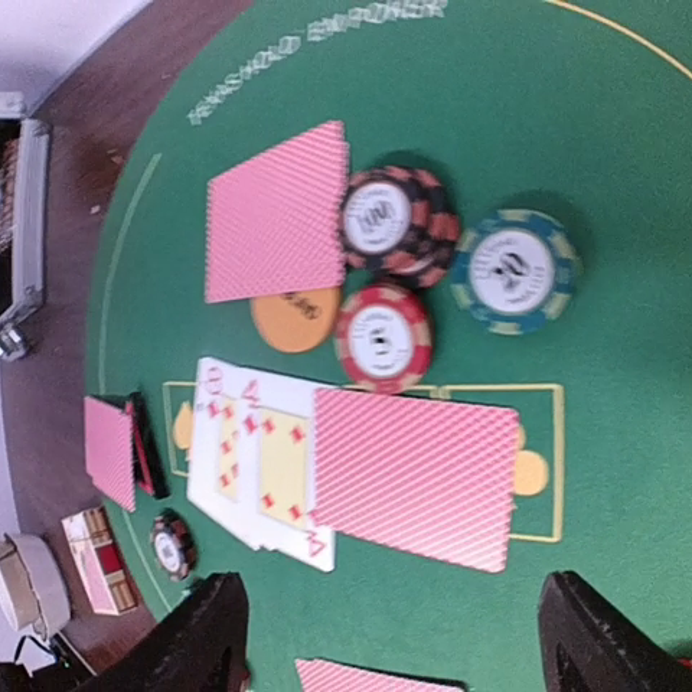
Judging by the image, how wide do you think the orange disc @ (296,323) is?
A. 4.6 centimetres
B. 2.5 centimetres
B.
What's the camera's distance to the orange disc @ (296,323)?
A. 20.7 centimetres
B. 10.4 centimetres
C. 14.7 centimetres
A.
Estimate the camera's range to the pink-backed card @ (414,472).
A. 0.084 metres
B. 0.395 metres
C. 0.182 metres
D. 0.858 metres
C.
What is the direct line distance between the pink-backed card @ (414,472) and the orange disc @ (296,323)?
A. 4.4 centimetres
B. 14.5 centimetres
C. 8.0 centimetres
C.
